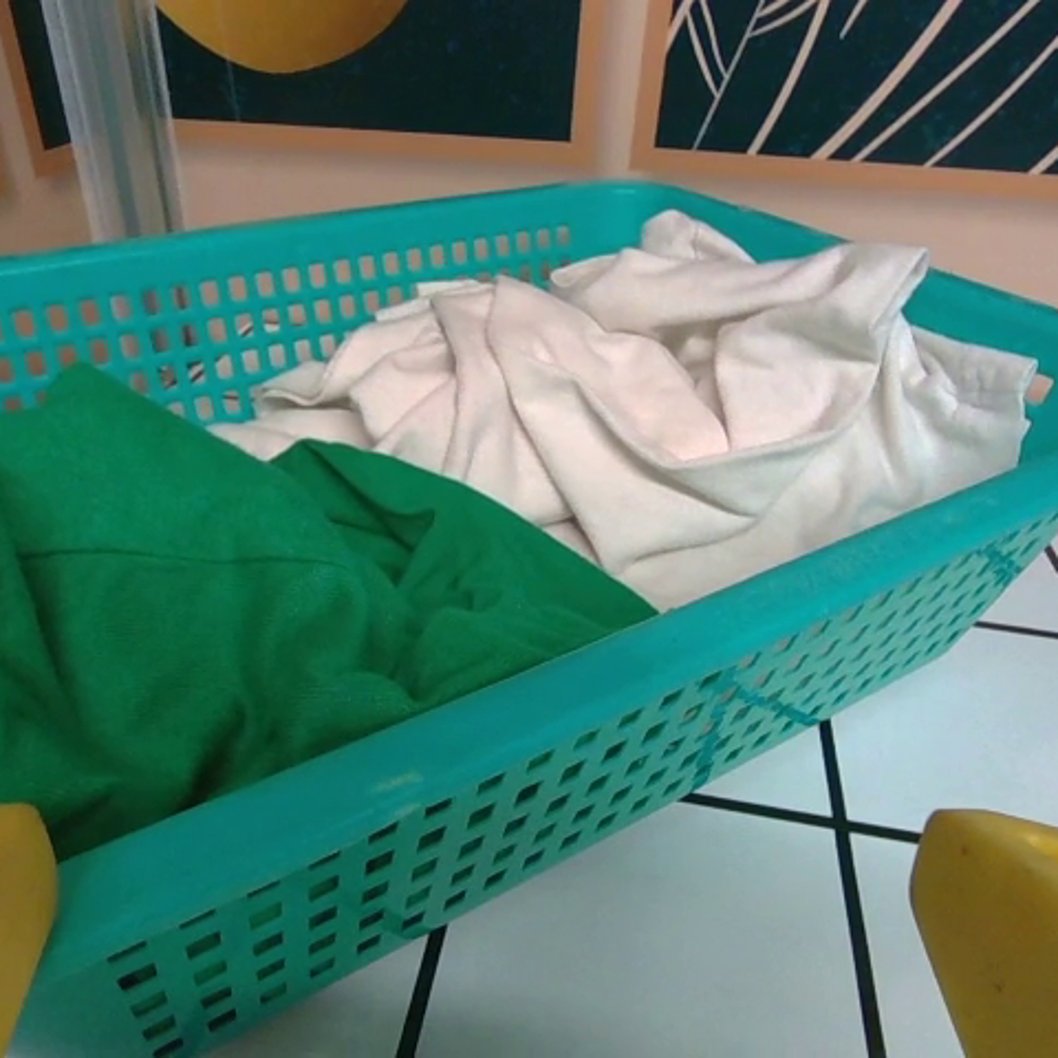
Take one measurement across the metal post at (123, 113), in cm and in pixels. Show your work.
True span ≈ 5.1 cm
Edges: (67, 122), (167, 107)
Span in pixels = √((167 - 67)² + (122 - 107)²) = 101 px
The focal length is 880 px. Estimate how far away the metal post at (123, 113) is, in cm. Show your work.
Distance = focal length × true span / span in pixels = 880 × 5.1 / 101 = 44.4 cm
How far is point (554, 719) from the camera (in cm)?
12.9
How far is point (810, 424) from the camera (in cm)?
29.1
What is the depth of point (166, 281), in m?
0.306
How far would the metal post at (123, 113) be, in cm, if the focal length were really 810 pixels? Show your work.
Distance = focal length × true span / span in pixels = 810 × 5.1 / 101 = 40.9 cm
